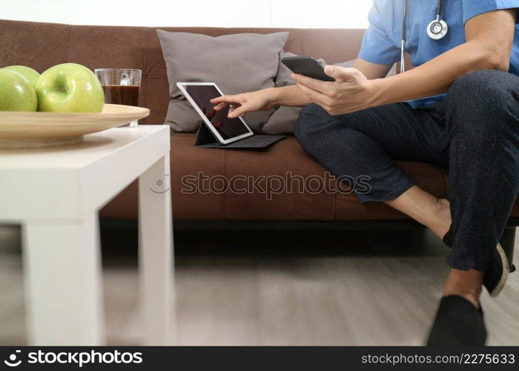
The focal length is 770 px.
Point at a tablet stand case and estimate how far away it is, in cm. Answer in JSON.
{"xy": [214, 142], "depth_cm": 238.4}
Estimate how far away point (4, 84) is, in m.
1.343
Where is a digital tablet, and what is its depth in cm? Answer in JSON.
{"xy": [212, 116], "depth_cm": 234.3}
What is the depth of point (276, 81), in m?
2.714
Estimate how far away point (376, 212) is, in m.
2.250
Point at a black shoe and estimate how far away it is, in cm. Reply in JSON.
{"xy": [493, 269], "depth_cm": 186.5}
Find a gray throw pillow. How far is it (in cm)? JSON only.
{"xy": [219, 68], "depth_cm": 264.2}
